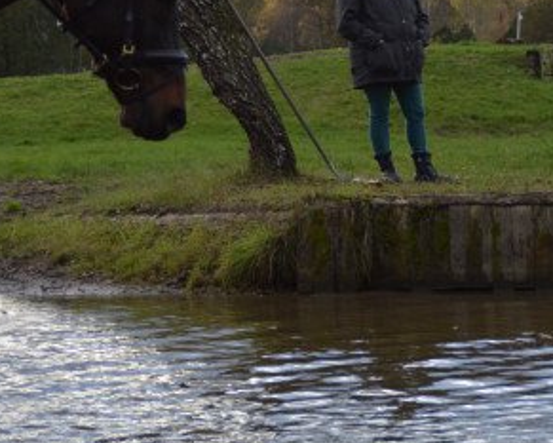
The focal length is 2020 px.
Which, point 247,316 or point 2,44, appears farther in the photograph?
point 2,44

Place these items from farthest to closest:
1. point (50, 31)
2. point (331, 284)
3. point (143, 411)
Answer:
point (50, 31), point (331, 284), point (143, 411)

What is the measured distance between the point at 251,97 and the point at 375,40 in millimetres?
2294

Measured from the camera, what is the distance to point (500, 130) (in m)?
35.9

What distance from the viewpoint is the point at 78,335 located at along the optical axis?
44.4 ft

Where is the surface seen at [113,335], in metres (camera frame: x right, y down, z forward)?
(-1.09, 0.76, 13.47)

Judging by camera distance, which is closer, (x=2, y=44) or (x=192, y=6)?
(x=192, y=6)

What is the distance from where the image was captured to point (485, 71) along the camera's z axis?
143ft

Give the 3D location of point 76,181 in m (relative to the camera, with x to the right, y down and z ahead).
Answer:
(-2.39, -0.48, 24.17)

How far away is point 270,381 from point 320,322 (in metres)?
2.80

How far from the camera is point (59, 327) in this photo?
553 inches

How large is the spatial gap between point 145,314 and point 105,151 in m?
16.2

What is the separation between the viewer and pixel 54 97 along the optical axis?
4231 cm

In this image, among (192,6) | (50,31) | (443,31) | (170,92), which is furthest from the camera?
(443,31)

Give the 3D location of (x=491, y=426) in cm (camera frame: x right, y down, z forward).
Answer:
(100, 95, 947)

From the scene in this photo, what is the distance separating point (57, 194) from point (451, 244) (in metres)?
7.63

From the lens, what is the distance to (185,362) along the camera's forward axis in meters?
12.0

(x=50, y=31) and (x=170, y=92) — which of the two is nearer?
(x=170, y=92)

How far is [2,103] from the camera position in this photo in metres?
42.1

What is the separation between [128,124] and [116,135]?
93.0 ft

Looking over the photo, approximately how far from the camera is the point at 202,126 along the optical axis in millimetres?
36891

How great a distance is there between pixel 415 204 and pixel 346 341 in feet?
11.7

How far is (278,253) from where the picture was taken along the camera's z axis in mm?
16379
